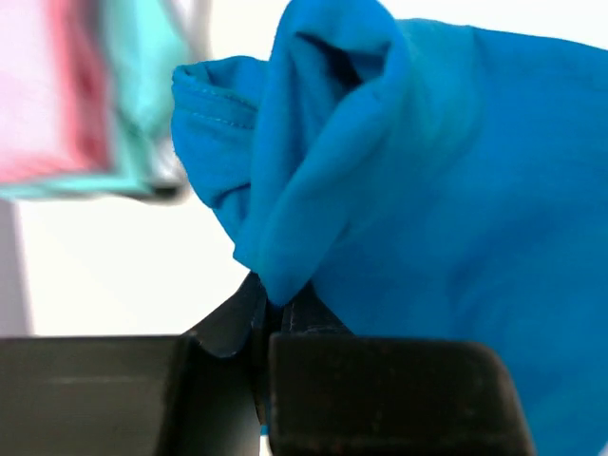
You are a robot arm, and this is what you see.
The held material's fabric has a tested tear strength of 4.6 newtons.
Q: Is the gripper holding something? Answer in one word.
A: Yes
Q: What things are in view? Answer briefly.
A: Blue cloth, black gripper, blurry pink and teal items, white surface
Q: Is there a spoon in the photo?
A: No, there isn't one
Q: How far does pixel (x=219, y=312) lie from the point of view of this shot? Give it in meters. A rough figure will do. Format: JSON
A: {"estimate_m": 0.10}
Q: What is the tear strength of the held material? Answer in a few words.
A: 4.6 newtons
